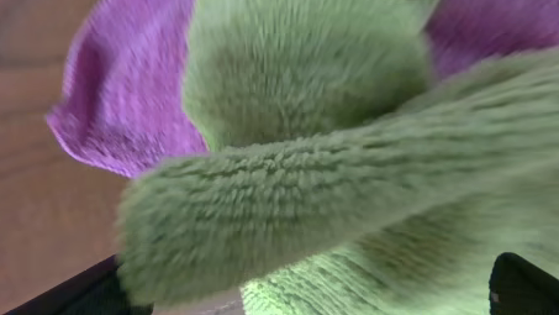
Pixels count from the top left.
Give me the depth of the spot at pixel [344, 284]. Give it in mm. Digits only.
119
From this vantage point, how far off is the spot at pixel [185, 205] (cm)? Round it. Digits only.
8
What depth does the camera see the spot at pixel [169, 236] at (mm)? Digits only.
78
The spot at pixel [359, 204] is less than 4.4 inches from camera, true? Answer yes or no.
yes
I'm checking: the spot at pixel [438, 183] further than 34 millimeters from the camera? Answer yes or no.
yes
